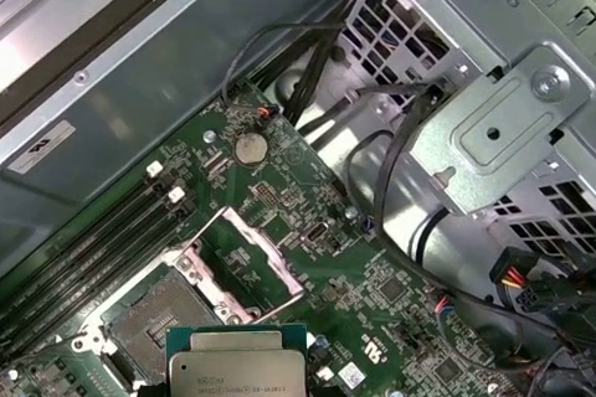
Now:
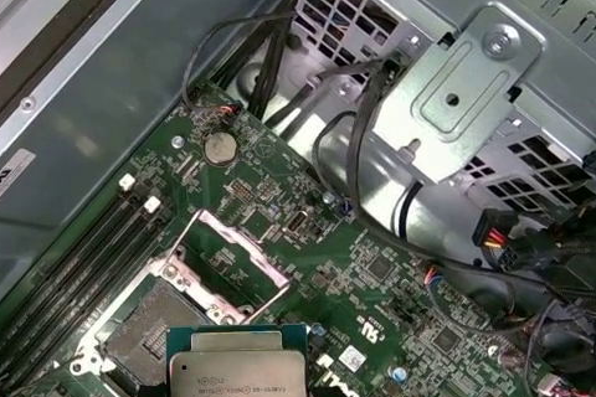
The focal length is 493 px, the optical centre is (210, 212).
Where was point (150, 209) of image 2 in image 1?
[174, 199]
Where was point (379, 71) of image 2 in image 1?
[422, 94]
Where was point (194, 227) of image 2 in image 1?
[215, 223]
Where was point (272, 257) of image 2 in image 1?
[288, 264]
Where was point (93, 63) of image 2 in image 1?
[149, 47]
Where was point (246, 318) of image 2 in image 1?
[253, 320]
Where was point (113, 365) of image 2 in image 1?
[115, 347]
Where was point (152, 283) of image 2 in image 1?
[164, 272]
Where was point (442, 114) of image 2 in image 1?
[481, 147]
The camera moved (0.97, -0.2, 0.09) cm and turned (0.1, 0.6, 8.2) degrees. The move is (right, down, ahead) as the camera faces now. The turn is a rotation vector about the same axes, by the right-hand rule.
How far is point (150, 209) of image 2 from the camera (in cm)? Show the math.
Match in image 1: (174, 199)
Lens distortion: small
Corrected for the turn = (174, 199) rotated by (-0.1, -0.6, -8.2) degrees = (167, 205)
Shift in x = 167 - 150 = 17 px
Pixels from centre = 167 - 210 = -43 px
Depth = (focal length × move right - pixels from centre × move ahead) / shift = (493 × 0.97 - (-43) × 0.09) / 17 = (478.21 - (-3.87)) / 17 = 482.08 / 17 = 28.4 cm
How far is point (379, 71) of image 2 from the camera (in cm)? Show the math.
Match in image 1: (422, 94)
Lens distortion: small
Corrected for the turn = (422, 94) rotated by (-0.1, -0.6, -8.2) degrees = (397, 67)
Shift in x = 397 - 379 = 18 px
Pixels from centre = 397 - 210 = 187 px
Depth = (focal length × move right - pixels from centre × move ahead) / shift = (493 × 0.97 - 187 × 0.09) / 18 = (478.21 - 16.83) / 18 = 461.38 / 18 = 25.6 cm
